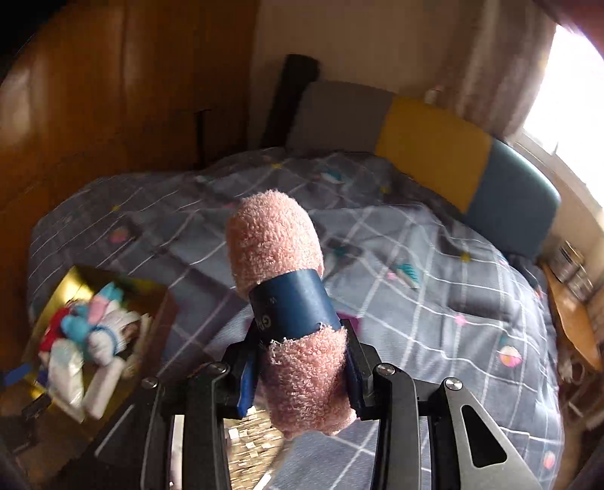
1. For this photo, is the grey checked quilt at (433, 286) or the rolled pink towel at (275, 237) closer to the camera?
the rolled pink towel
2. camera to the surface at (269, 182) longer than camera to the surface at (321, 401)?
yes
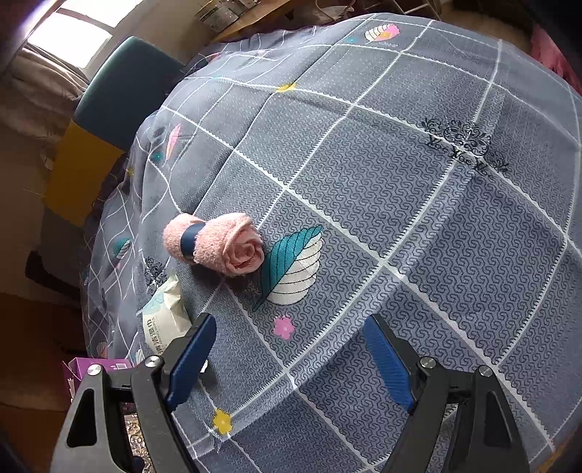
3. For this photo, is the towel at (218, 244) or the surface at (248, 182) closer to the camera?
the towel at (218, 244)
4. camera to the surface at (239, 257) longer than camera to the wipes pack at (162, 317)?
no
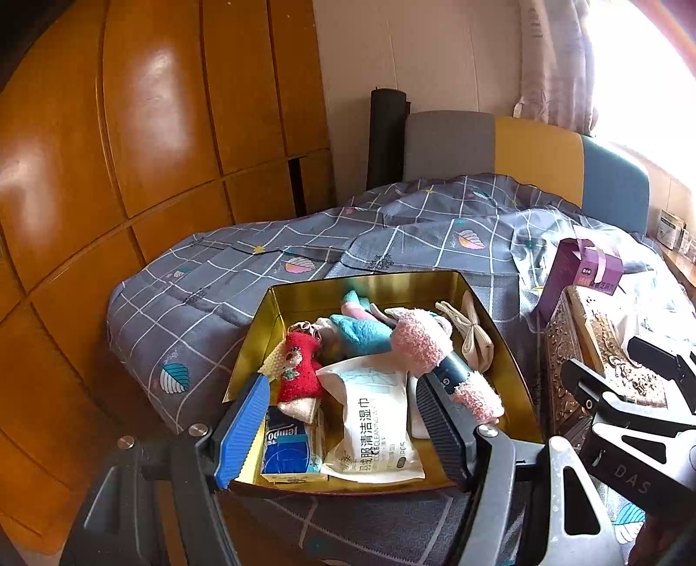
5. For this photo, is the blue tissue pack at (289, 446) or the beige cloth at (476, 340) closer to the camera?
the blue tissue pack
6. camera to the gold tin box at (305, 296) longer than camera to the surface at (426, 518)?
yes
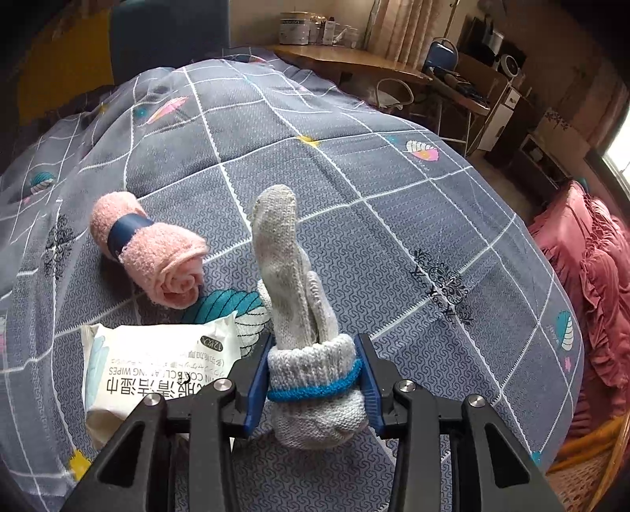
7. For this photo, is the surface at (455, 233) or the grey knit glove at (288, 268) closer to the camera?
the grey knit glove at (288, 268)
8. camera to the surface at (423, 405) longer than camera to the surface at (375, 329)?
no
